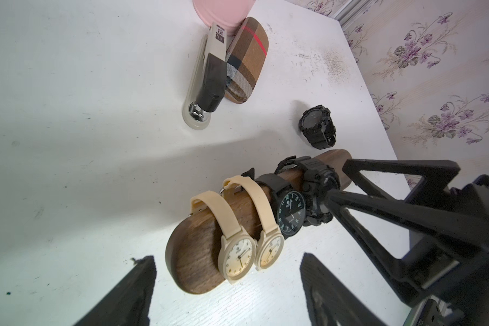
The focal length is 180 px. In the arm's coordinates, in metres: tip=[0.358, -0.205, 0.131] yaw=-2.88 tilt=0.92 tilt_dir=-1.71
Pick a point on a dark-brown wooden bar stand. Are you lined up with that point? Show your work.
Dark-brown wooden bar stand: at (193, 243)
Spot straight below the gripper: (206, 256)
Error right in the image ≈ -0.009 m
Error up in the image ≈ 0.008 m
Image right, in the arm's axes = (cos(yaw), sin(yaw)) = (cos(-2.88), sin(-2.88)) = (-0.966, -0.259)
Image up, in the arm's axes = (-sin(yaw), cos(yaw)) = (0.259, -0.966)
Move = error right * image right + error up * image up = -0.009 * (-0.966, -0.259) + 0.008 * (0.259, -0.966) = (0.011, -0.005) m
Goal = tip + move = (0.358, -0.205) + (0.011, -0.005) = (0.369, -0.210) m
Distance to move = sqrt(0.011^2 + (-0.005)^2) = 0.012 m
Lined up (within 0.02 m)? 0.012 < 0.02, so yes
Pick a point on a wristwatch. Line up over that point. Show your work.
Wristwatch: at (237, 255)
Spot straight below the gripper: (206, 256)
Error right in the image ≈ 0.023 m
Error up in the image ≈ 0.000 m
Image right, in the arm's axes = (cos(yaw), sin(yaw)) = (cos(-2.88), sin(-2.88)) = (-0.966, -0.259)
Image up, in the arm's axes = (-sin(yaw), cos(yaw)) = (0.259, -0.966)
Move = error right * image right + error up * image up = 0.023 * (-0.966, -0.259) + 0.000 * (0.259, -0.966) = (-0.022, -0.006) m
Goal = tip + move = (0.358, -0.205) + (-0.022, -0.006) = (0.336, -0.211) m
Distance to move = sqrt((-0.022)^2 + (-0.006)^2) = 0.023 m
Lined up before the move (within 0.02 m)? 0.023 >= 0.02, so no
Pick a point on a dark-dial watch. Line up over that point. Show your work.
Dark-dial watch: at (287, 203)
Spot straight below the gripper: (206, 256)
Error right in the image ≈ 0.074 m
Error up in the image ≈ 0.038 m
Image right, in the arm's axes = (cos(yaw), sin(yaw)) = (cos(-2.88), sin(-2.88)) = (-0.966, -0.259)
Image up, in the arm's axes = (-sin(yaw), cos(yaw)) = (0.259, -0.966)
Move = error right * image right + error up * image up = 0.074 * (-0.966, -0.259) + 0.038 * (0.259, -0.966) = (-0.062, -0.056) m
Goal = tip + move = (0.358, -0.205) + (-0.062, -0.056) = (0.296, -0.261) m
Distance to move = sqrt((-0.062)^2 + (-0.056)^2) = 0.084 m
Lined up before the move (within 0.02 m)? 0.084 >= 0.02, so no
